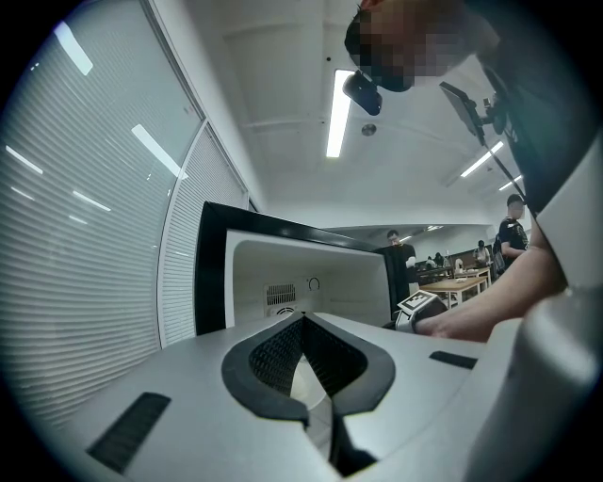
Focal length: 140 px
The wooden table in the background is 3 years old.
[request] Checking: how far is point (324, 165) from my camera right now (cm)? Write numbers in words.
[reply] Two hundred eighty-nine centimetres
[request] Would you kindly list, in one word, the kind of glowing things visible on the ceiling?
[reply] Lights
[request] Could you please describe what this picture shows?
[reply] A gripper with dark padded jaws is in front of an open white-lined compartment with a black frame, while a person leans in from the right and other people and tables are in the room behind.
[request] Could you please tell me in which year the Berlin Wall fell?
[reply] The Berlin Wall fell in 1989.
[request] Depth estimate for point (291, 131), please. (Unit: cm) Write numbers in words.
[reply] Two hundred eleven centimetres
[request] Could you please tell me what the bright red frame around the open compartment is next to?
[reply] The frame around the open compartment is actually black, not red, and it is next to a pale slatted panel.
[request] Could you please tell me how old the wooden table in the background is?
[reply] The wooden table is 3 years old.
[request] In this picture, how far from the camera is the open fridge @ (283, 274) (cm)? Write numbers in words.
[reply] Thirty-eight centimetres
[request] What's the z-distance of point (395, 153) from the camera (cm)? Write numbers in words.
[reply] Two hundred fifty-four centimetres
